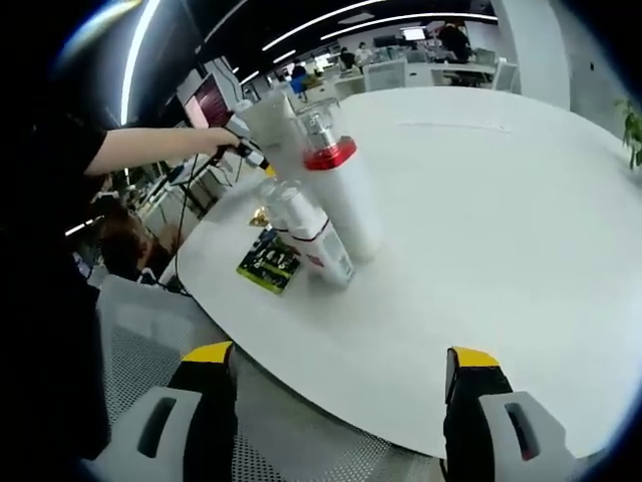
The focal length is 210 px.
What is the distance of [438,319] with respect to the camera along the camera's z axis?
0.165m

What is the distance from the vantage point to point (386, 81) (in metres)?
1.364

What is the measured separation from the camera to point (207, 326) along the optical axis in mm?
271

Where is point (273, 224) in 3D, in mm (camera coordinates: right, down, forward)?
(-56, -23, 185)

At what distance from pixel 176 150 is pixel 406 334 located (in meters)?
0.477

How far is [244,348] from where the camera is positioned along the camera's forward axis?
21.3cm

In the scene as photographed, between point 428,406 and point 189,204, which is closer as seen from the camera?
point 428,406

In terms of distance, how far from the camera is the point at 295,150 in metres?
0.164

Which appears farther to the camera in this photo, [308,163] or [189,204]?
[189,204]

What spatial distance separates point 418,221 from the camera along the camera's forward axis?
244 mm

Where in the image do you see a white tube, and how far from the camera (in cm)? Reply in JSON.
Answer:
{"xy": [271, 118], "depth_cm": 14.8}

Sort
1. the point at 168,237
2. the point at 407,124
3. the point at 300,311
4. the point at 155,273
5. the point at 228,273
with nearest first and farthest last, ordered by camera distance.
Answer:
the point at 300,311 → the point at 228,273 → the point at 407,124 → the point at 155,273 → the point at 168,237

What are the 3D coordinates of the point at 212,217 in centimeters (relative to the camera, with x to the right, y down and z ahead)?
(-33.3, -8.7, 49.8)

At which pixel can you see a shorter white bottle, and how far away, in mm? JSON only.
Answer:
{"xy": [309, 239], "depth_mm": 163}

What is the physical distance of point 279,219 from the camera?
0.175 meters

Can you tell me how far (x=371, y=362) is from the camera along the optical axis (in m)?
0.163

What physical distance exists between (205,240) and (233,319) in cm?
27.4

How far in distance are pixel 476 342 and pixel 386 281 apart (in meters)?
0.110

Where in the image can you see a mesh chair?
(150, 341)

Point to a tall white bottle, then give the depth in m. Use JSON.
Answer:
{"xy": [346, 201], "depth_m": 0.170}

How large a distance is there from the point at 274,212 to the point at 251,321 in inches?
5.74
